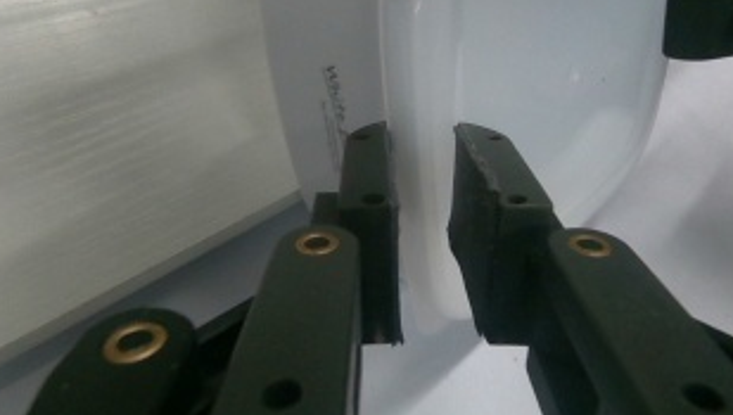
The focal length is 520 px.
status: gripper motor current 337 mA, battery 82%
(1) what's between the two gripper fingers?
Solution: the edge of something smooth and white
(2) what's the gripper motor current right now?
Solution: the gripper motor current is 337 mA.
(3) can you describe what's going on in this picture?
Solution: a black two-fingered gripper is reaching down, with its open fingers on either side of the edge of something smooth and white. a pale panel with faint grain lies off to the left, and there's a white surface underneath. the whole view is a bit dim and blurry.
(4) What distance separates pixel 81,150 from the camera (cm)? Tell me briefly.
Solution: It's about 15.5 cm away.
(5) Camera distance of pixel 504,373 (cm)? Tell me briefly.
Solution: 17.6 cm from the camera.
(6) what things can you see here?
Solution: black gripper fingers, a smooth white container, a pale grainy panel, a white piece with dark printing
(7) Camera-to-container at 527,48 range (cm)? Tell me briefly.
Solution: The camera is 14.2 cm from the container at 527,48.
